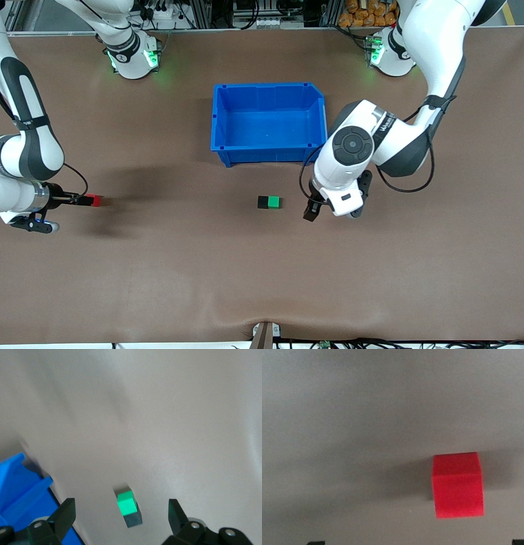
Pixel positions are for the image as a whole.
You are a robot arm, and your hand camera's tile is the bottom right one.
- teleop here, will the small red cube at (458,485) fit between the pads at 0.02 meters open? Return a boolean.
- false
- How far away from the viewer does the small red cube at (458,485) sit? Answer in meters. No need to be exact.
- 0.22 meters from the camera.
